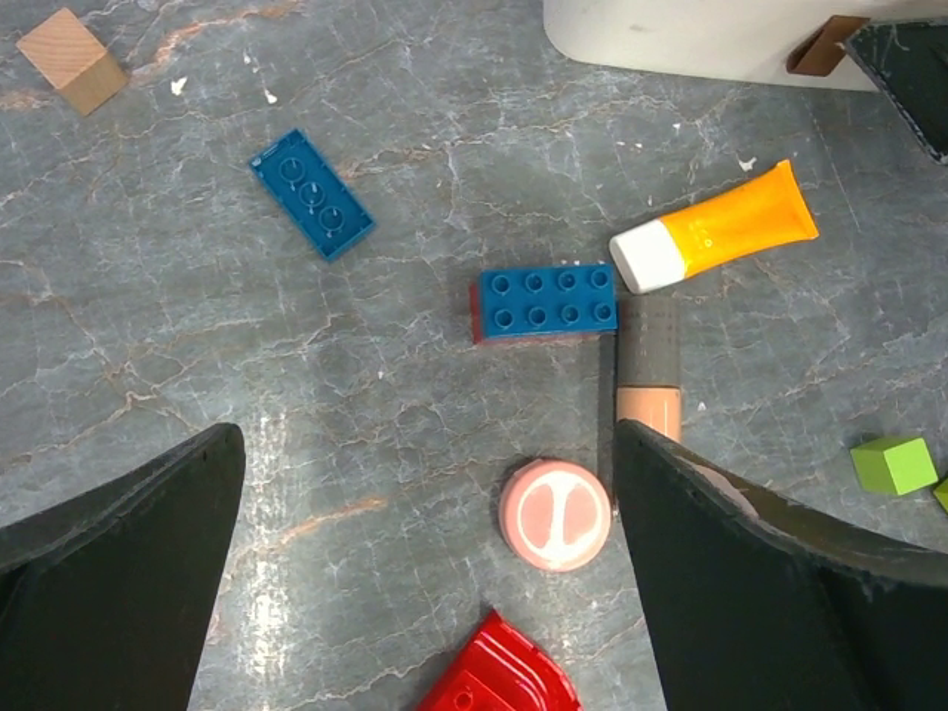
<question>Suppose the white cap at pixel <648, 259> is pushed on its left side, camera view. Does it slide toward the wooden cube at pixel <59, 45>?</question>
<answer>no</answer>
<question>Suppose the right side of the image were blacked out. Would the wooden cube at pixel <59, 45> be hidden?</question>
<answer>no</answer>
